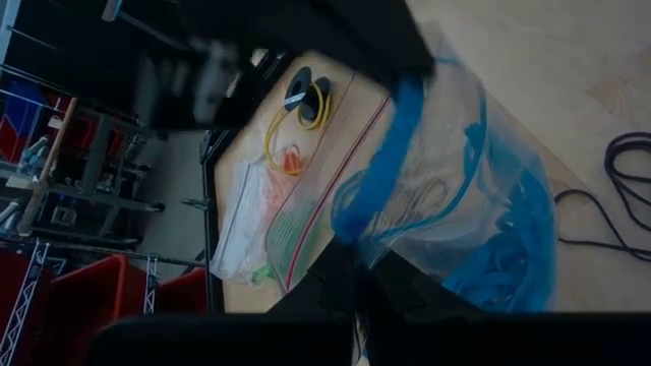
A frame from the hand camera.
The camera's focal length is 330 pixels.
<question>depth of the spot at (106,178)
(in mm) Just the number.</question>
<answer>3551</answer>
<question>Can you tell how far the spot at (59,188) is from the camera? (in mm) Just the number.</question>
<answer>2984</answer>
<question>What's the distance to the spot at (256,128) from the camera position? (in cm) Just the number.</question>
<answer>62</answer>
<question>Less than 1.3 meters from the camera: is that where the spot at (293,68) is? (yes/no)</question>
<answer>yes</answer>
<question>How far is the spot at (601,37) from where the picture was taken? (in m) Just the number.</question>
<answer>0.24</answer>
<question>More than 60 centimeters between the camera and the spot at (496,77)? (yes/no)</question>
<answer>no</answer>
